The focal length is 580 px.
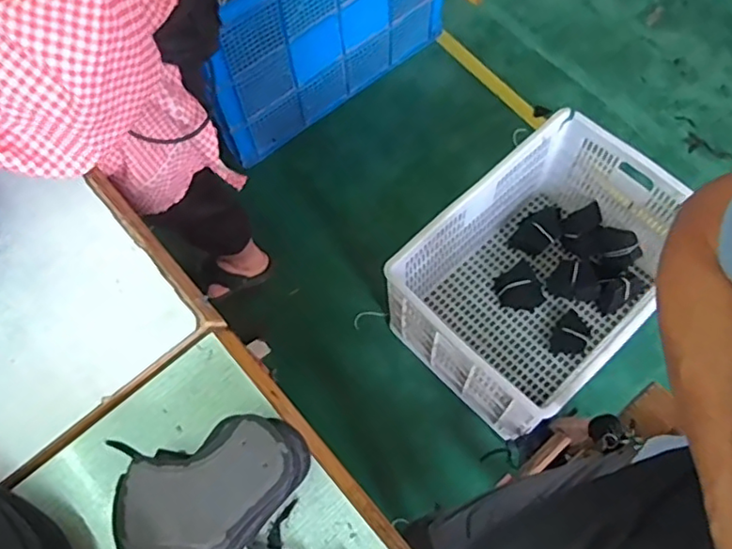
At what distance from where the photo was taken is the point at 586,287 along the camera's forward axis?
1.333 meters

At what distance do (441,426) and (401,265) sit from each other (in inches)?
14.56

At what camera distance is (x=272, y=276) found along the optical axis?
136.7 centimetres

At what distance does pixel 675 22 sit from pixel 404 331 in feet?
4.099

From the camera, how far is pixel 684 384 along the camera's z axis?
324mm

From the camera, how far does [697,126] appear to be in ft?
5.015

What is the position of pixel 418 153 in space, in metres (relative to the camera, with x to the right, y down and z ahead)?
(0.143, -0.326, 1.573)

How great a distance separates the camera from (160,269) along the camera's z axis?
2.083 feet

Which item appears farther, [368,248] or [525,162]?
[368,248]

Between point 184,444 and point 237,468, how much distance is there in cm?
8.8

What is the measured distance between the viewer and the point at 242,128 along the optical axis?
1440 mm

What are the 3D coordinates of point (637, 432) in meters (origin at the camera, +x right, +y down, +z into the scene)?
(0.260, 0.152, 0.553)

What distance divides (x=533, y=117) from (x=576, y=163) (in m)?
0.282

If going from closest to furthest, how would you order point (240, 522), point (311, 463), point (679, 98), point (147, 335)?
1. point (240, 522)
2. point (311, 463)
3. point (147, 335)
4. point (679, 98)

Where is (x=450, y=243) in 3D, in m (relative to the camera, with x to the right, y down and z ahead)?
(0.181, -0.067, 1.244)

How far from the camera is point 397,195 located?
150.1cm

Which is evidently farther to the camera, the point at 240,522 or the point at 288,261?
the point at 288,261

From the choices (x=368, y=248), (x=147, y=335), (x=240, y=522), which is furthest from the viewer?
(x=368, y=248)

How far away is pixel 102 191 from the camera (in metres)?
0.681

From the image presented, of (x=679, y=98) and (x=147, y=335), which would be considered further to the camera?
(x=679, y=98)

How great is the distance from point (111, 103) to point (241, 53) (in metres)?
0.837

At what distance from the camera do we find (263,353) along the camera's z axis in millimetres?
1313

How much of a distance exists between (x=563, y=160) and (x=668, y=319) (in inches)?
43.52
